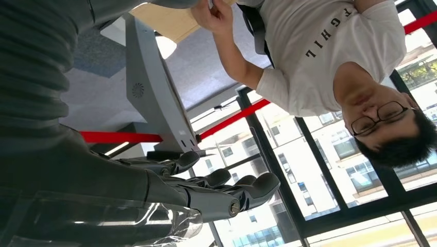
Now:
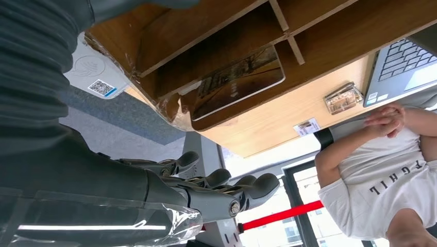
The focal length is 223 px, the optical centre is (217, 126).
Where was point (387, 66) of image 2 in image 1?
out of view
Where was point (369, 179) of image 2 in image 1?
[296, 59]
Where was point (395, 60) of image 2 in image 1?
out of view
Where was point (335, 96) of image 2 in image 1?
out of view
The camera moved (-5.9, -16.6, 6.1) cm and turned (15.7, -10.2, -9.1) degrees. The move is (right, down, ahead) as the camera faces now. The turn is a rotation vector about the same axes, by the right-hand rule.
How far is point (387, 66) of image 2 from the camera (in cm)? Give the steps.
Match in image 1: out of view, so can't triangulate
Depth by eye ~ 38.7 cm
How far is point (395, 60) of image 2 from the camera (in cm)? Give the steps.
Match in image 1: out of view, so can't triangulate
Depth by eye ~ 37.4 cm
